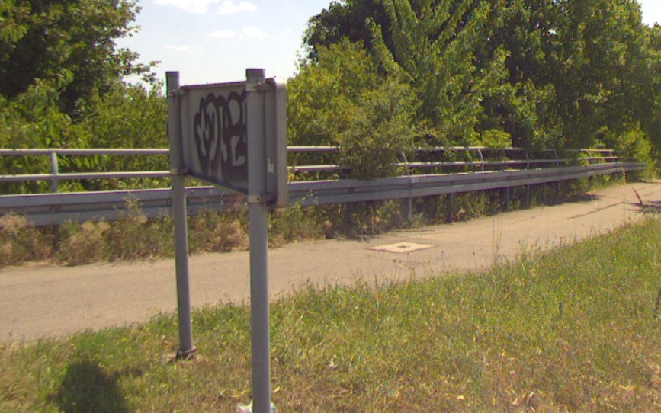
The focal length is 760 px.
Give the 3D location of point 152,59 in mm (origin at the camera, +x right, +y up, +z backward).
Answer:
(-2681, 2153, -11494)

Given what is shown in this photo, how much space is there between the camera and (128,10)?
11.2 metres

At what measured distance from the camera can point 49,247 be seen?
7.84 meters

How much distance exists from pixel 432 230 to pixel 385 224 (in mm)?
798

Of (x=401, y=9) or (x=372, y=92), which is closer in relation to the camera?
(x=372, y=92)

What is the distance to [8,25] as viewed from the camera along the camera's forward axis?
30.1 feet

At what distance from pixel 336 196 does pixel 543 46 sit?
30.5 feet

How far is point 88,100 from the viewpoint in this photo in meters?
10.6

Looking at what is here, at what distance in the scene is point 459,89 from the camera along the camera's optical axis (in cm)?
1398

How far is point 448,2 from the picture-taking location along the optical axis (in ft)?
43.1

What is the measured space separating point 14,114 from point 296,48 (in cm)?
1152

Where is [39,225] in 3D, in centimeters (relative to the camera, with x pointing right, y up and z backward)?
(-294, -16, -803)

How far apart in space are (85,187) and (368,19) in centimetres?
904

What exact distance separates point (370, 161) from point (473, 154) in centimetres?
396

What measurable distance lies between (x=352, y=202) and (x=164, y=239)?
122 inches

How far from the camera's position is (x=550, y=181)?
17556 millimetres

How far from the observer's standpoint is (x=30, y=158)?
325 inches

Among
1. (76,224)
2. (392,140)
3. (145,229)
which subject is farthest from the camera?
(392,140)

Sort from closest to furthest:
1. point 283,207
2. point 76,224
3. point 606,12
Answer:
point 76,224, point 283,207, point 606,12

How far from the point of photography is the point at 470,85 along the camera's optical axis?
1475cm

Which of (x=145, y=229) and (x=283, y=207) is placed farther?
(x=283, y=207)

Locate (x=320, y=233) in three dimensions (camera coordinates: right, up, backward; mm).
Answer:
(-106, -319, -9772)

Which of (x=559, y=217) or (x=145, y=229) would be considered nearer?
(x=145, y=229)
